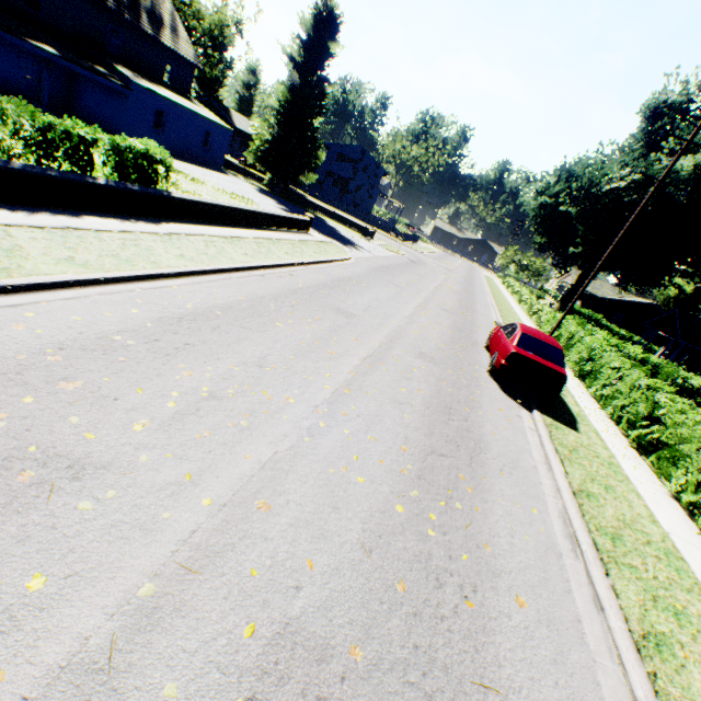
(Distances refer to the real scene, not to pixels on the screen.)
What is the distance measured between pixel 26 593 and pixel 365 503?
2.99 meters

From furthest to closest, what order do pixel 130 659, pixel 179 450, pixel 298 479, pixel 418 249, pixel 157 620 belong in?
pixel 418 249
pixel 298 479
pixel 179 450
pixel 157 620
pixel 130 659

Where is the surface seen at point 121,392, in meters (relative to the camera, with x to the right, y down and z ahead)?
(-2.71, 0.50, 4.13)

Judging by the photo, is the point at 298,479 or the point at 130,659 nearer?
the point at 130,659

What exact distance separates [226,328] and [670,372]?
27115 mm

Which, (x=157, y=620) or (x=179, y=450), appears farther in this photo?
(x=179, y=450)

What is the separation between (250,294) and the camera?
28.0 ft

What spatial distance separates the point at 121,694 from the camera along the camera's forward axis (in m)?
2.09

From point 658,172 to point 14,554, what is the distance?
3985cm

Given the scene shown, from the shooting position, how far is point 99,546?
270 cm

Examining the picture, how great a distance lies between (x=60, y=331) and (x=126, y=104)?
2639 centimetres

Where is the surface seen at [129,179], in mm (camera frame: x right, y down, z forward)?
(-6287, -4883, 9984)

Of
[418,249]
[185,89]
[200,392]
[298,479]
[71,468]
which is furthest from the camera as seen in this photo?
[418,249]

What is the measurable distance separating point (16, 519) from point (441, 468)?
16.0 feet

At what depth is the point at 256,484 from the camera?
3.78m

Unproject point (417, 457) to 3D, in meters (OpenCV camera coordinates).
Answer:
(1.05, 1.66, 5.46)

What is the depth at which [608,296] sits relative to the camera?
168 ft

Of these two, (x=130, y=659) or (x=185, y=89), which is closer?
(x=130, y=659)

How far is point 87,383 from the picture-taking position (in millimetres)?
4039

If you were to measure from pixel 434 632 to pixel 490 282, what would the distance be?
51686 millimetres

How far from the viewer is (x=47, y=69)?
1884 centimetres

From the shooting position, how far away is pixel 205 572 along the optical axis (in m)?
2.84

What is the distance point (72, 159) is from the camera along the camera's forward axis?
861 cm
